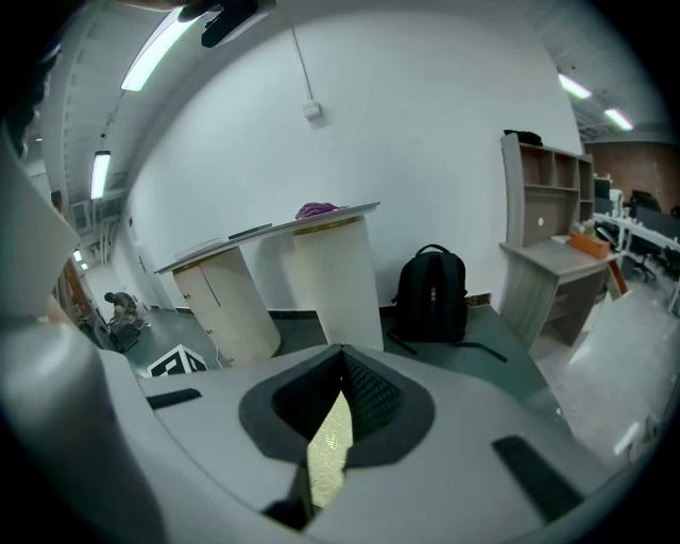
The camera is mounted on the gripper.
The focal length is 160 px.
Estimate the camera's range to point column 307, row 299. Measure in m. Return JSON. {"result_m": 1.141}
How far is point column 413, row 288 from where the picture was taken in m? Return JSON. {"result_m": 0.685}
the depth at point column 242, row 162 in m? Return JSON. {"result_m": 0.797}
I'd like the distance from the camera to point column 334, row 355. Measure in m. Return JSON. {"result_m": 0.094}
